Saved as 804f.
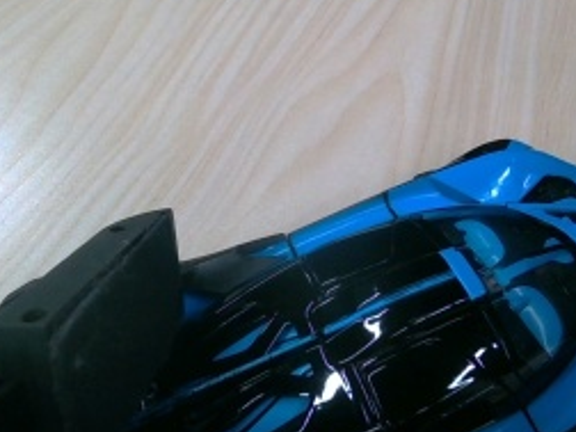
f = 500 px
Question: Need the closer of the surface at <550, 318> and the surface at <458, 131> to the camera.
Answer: Going with the surface at <550, 318>.

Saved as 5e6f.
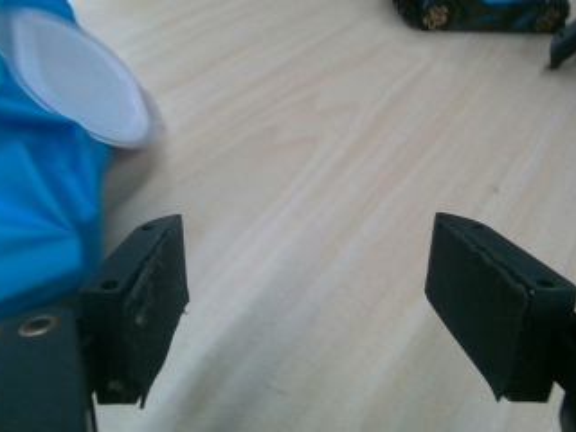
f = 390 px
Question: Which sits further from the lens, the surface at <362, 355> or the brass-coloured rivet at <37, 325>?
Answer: The farther one is the surface at <362, 355>.

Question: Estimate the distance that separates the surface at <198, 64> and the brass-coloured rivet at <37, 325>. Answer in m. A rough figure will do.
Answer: 0.20 m

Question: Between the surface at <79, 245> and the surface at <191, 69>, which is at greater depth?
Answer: It would be the surface at <191, 69>.

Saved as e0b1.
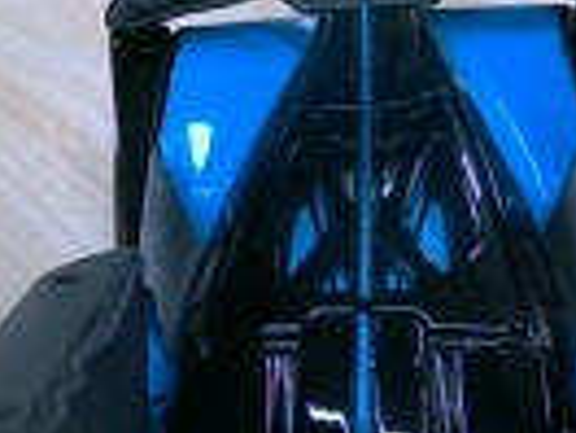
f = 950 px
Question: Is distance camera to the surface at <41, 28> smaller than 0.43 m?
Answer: yep

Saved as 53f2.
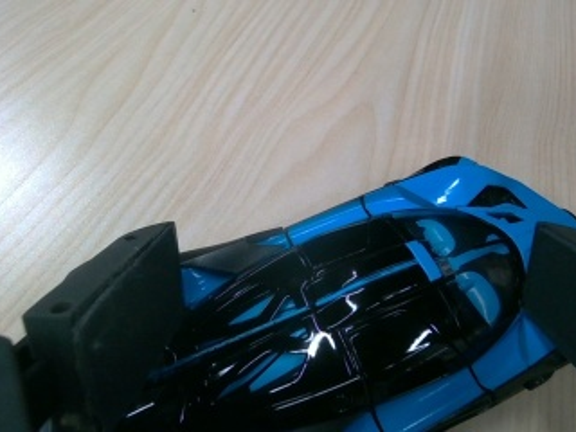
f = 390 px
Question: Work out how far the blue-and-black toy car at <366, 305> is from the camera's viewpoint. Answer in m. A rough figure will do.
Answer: Its depth is about 0.09 m.

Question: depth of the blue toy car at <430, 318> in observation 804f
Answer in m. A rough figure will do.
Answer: Looks like 0.09 m.

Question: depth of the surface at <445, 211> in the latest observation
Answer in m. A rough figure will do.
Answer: Close to 0.11 m.

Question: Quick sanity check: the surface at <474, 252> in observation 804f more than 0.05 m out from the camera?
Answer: yep

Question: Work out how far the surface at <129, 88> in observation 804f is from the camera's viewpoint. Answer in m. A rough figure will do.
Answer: Roughly 0.18 m from the viewpoint.

